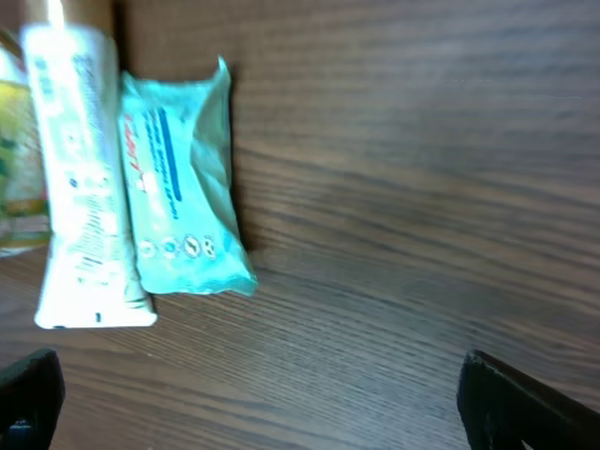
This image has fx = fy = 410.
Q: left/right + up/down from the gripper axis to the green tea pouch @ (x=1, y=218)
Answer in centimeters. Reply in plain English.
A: The sideways and vertical offset from the gripper's axis to the green tea pouch @ (x=1, y=218) is 16.6 centimeters left and 3.2 centimeters down.
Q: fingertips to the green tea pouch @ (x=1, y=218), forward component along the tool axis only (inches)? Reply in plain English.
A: Ignoring sideways offset, the green tea pouch @ (x=1, y=218) is ahead of the fingertips along the gripper's pointing direction by 6.4 inches.
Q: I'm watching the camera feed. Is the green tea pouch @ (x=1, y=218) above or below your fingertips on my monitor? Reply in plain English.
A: The green tea pouch @ (x=1, y=218) appears above the fingertips in the image.
